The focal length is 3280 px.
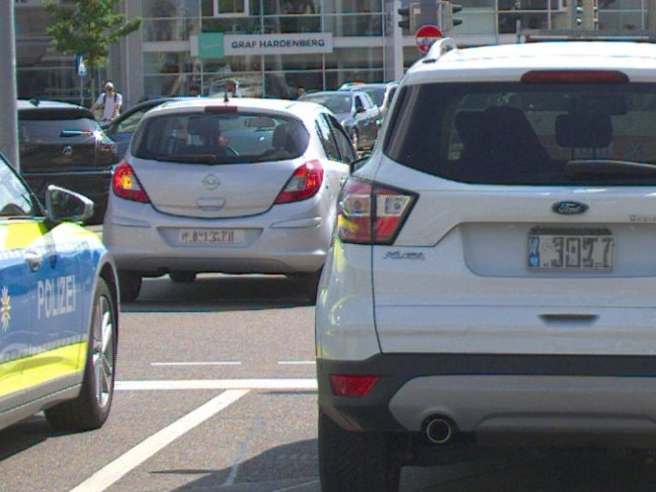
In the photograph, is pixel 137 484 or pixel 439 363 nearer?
pixel 439 363

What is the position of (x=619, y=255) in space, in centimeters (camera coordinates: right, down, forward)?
(94, 3, 1054)

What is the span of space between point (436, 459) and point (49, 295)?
6.78 feet

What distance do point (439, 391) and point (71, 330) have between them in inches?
119

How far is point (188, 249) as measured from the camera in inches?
910

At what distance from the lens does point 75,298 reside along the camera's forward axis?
13.4 meters

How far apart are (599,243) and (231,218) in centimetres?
1272

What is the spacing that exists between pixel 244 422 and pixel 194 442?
3.40ft

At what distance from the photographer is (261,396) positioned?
1650 centimetres

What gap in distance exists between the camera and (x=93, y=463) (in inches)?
530

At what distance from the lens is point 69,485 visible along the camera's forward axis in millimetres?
12790

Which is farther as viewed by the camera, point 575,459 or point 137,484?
point 137,484

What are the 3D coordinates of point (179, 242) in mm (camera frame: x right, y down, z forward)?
(-1041, -23, 23152)

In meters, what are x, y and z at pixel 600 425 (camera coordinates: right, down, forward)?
(0.87, 0.57, 10.48)

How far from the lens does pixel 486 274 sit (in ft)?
34.7

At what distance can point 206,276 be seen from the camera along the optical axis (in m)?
23.8

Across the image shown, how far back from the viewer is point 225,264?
76.1 feet

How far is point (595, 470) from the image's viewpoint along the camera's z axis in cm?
1113

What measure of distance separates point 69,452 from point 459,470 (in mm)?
3063

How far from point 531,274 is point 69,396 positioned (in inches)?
127
